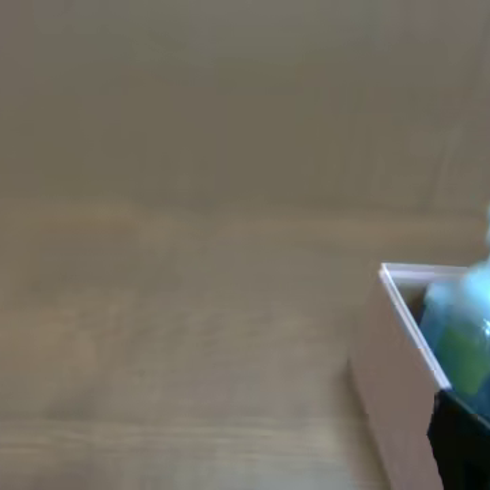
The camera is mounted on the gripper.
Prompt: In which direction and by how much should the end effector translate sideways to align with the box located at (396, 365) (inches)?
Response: Approximately 4.7 in to the right.

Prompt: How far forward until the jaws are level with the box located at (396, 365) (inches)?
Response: Around 6.2 in to go.

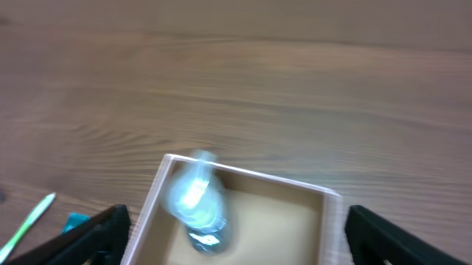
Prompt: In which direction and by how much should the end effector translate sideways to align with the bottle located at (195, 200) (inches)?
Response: Approximately 1.2 in to the left.

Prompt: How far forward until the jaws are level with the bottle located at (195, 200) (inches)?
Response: Around 3.2 in to go.

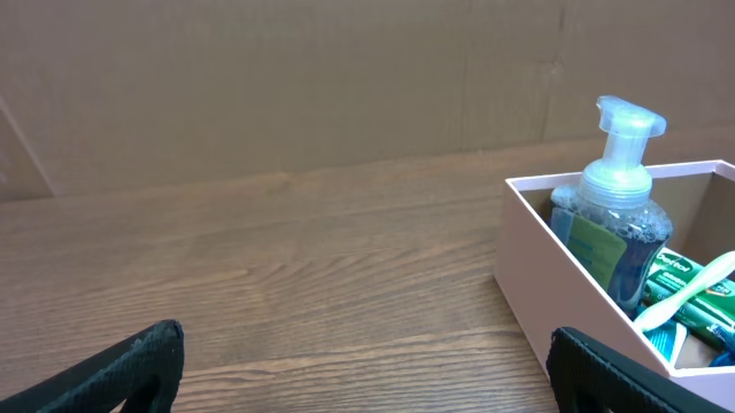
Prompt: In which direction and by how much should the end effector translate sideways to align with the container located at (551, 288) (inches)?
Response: Approximately 4.7 in to the right.

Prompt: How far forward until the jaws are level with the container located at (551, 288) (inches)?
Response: Around 4.8 in to go.

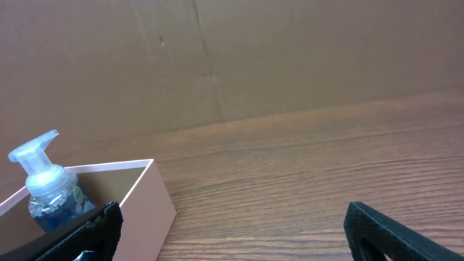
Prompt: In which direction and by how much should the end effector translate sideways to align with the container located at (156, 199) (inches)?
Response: Approximately 3.9 in to the left.

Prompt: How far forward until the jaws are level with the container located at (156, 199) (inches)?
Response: Around 6.9 in to go.

